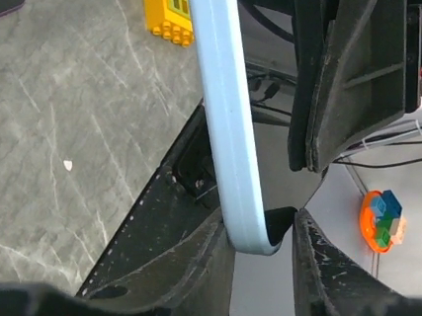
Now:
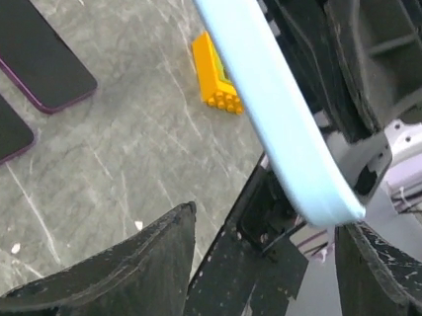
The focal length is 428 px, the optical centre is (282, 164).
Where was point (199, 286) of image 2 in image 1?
[128, 231]
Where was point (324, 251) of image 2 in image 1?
hidden
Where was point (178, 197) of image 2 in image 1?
[112, 136]
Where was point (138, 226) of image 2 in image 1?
[68, 166]
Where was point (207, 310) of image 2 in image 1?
[135, 255]
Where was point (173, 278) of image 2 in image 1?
on the gripper
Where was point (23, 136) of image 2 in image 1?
out of view
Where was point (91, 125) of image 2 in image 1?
[16, 47]
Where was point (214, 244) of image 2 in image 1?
[148, 187]
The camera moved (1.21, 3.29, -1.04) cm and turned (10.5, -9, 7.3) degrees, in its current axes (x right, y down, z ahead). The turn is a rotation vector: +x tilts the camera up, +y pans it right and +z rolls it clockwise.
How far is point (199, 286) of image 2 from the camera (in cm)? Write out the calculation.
Same point in image 1: (128, 231)
Lens distortion: small
Without the rotation = (128, 231) rotated by (-10.5, 9, -7.3) degrees = (209, 325)
Shift in y = 325 - 286 = 39 px
Pixels from centre = 325 - 164 = 161 px
Depth = (focal length × move down - pixels from centre × move ahead) / shift = (428 × 3.29 - 161 × (-1.04)) / 39 = (1408.12 - (-167.44)) / 39 = 1575.56 / 39 = 40.4 cm
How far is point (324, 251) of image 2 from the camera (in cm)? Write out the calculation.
Same point in image 1: hidden, so can't triangulate
Estimated depth ≈ 57.7 cm
